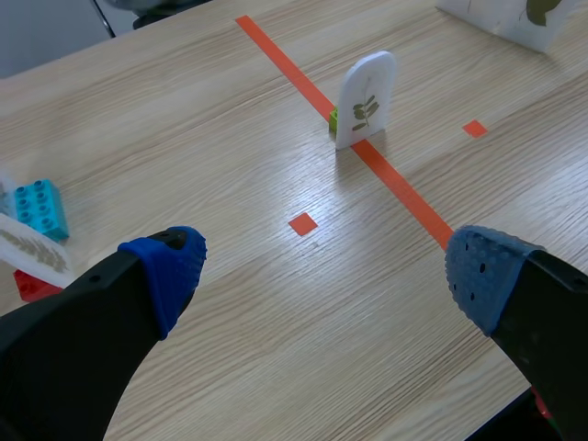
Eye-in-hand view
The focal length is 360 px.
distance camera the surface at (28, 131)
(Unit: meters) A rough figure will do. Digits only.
0.41
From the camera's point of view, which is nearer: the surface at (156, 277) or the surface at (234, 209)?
surface at (156, 277)
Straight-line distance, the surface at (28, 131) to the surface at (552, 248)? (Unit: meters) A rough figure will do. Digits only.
0.56
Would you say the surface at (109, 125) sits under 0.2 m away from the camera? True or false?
False
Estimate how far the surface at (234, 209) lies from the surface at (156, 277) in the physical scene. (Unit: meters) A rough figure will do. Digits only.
0.26
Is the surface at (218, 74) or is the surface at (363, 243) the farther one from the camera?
surface at (218, 74)
